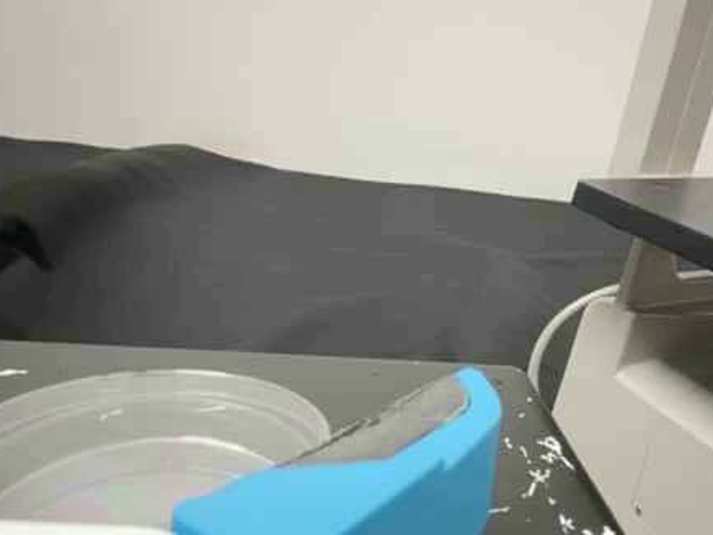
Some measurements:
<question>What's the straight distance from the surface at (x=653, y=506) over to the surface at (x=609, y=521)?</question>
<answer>14.2cm</answer>
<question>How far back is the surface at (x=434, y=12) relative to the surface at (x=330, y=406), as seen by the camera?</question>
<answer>67.7cm</answer>
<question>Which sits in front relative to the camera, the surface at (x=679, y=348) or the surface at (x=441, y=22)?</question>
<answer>the surface at (x=679, y=348)</answer>
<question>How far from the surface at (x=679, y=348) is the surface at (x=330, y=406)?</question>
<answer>19.7cm</answer>
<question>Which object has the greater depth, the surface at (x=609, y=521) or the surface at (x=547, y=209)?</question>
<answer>the surface at (x=547, y=209)</answer>
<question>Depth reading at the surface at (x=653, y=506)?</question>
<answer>31.2cm</answer>
